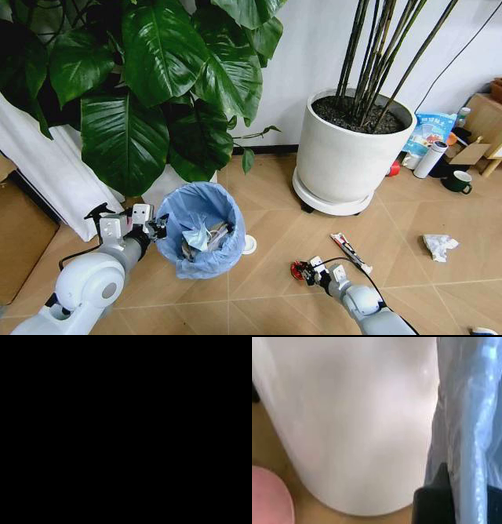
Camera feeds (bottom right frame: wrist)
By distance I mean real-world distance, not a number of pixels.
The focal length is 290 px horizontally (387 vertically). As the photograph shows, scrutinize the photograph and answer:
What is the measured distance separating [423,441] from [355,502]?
14.9 cm

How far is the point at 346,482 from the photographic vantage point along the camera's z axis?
45.6 centimetres

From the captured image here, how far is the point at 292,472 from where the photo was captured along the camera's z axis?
577mm

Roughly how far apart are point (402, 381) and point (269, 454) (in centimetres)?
36.5

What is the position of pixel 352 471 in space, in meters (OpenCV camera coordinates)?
(-0.036, 0.047, 0.435)

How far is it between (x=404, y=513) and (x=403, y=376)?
245 millimetres

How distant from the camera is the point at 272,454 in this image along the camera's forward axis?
601 mm

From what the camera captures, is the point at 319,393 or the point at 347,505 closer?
the point at 319,393

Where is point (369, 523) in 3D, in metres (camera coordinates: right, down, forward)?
(-0.013, 0.125, 0.514)

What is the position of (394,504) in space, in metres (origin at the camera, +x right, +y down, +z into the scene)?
(0.029, 0.096, 0.494)

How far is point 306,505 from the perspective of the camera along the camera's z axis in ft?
1.778

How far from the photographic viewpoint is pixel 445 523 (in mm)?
101

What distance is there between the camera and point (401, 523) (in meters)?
0.508

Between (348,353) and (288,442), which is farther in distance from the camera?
(288,442)

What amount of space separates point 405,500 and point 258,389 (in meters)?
0.253

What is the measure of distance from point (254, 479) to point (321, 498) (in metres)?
0.122

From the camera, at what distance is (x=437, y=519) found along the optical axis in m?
0.103

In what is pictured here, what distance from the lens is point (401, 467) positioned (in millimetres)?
438

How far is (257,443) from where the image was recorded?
619 mm

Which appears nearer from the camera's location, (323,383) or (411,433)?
(323,383)

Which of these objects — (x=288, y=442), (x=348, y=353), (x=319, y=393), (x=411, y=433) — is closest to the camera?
(x=348, y=353)

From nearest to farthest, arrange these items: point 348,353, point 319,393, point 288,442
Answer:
point 348,353
point 319,393
point 288,442

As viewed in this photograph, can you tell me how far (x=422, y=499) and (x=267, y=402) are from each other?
357mm
